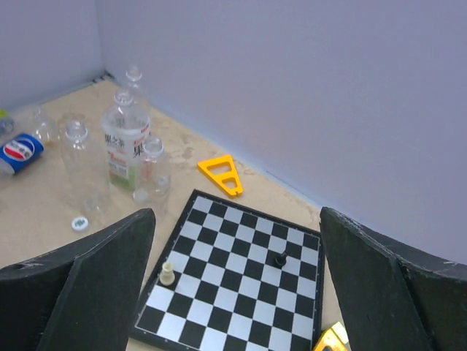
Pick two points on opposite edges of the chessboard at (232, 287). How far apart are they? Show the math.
Physical span: about 31.3 cm
Endpoints: (157, 262), (320, 316)
Span in the image = sqrt((320 - 157)^2 + (316 - 262)^2) = 172 px
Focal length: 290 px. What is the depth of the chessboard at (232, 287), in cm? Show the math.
Depth = focal length * physical span / span in the image = 290 * 31.3 / 172 = 52.8 cm
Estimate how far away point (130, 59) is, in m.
0.842
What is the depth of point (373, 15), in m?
0.470
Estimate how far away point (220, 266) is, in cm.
54.3
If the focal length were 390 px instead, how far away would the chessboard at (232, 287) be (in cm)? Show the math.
Depth = focal length * physical span / span in the image = 390 * 31.3 / 172 = 71.0 cm
